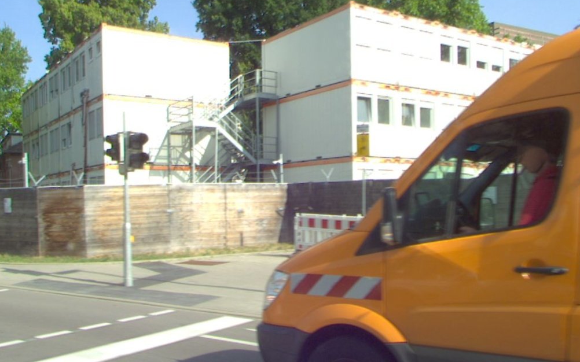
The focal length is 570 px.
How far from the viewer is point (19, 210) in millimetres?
16688

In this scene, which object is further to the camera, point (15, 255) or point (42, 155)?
point (42, 155)

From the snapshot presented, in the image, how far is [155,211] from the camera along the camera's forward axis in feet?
55.5

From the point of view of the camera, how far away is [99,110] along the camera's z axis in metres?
24.3

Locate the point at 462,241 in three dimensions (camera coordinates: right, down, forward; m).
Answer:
(1.00, 0.34, 3.41)

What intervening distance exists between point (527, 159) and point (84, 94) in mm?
23722

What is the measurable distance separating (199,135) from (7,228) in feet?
35.1

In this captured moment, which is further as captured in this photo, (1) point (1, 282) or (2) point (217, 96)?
(2) point (217, 96)

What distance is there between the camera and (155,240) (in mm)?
16876

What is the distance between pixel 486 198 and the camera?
3.35 metres

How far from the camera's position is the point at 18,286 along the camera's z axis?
37.6 feet

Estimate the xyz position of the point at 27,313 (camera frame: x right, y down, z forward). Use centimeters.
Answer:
(-409, 198, 845)

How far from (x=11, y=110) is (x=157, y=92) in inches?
2241

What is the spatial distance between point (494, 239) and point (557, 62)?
102cm

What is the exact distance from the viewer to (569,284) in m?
3.14

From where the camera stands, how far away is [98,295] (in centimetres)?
1039

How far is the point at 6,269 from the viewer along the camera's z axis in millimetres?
13639

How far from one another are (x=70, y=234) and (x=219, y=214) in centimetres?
461

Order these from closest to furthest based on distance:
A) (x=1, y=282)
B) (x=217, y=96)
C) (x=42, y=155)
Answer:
(x=1, y=282) < (x=217, y=96) < (x=42, y=155)

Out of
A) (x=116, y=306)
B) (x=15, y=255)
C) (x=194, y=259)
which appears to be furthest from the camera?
(x=15, y=255)

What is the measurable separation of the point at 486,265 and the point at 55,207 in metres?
15.1

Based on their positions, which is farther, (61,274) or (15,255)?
(15,255)

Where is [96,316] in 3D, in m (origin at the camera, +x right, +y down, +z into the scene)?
(-2.95, 1.98, 8.35)
